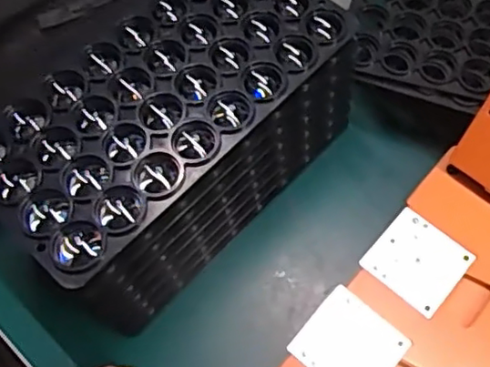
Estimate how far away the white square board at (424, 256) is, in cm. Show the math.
Endpoints: (381, 233), (453, 288)
Actual size: about 4.9 cm
Size in the image = sqrt((453 - 381)^2 + (288 - 233)^2) = 91 px
Focal length: about 620 px
Depth = focal length * actual size / size in the image = 620 * 4.9 / 91 = 33.4 cm
